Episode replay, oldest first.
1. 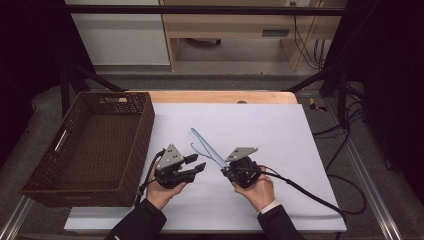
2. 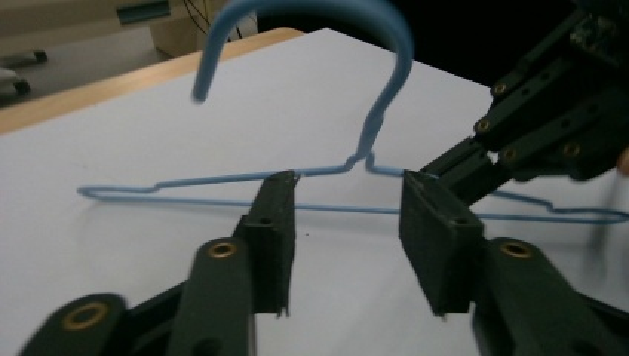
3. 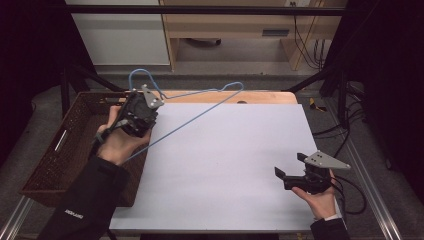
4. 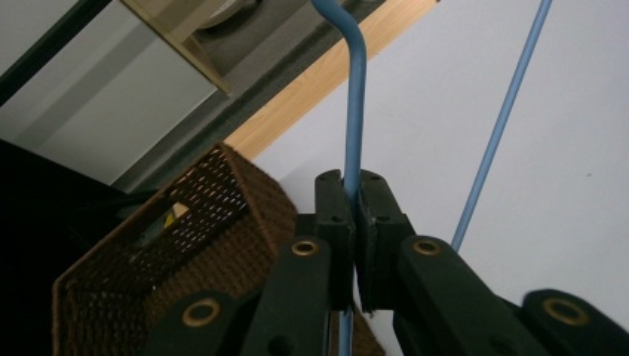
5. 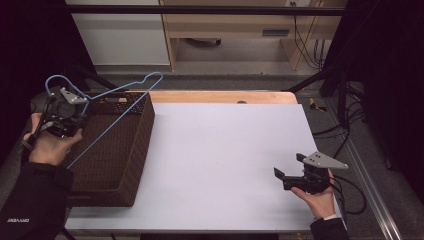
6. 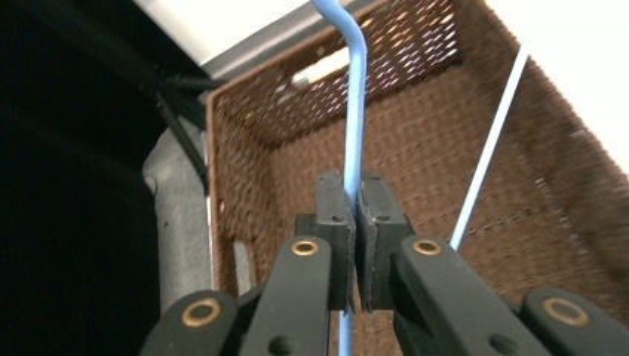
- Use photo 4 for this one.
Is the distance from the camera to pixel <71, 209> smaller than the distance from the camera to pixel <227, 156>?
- no
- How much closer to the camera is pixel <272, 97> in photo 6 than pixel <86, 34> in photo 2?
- 79.6 centimetres
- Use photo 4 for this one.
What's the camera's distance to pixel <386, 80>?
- about 42.3 centimetres
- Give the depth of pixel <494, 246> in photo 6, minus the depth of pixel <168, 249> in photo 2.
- 5.1 centimetres
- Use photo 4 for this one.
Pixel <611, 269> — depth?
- about 25.8 centimetres
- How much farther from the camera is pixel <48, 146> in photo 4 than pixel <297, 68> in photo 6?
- 89.4 centimetres
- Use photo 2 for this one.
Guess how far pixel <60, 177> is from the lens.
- about 26.8 centimetres
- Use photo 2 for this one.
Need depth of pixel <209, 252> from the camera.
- about 7.0 centimetres
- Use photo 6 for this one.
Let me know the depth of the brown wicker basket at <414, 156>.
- about 33.7 centimetres
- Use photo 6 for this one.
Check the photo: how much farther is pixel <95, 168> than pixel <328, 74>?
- about 78.3 centimetres
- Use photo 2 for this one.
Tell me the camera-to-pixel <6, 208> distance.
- about 24.1 centimetres
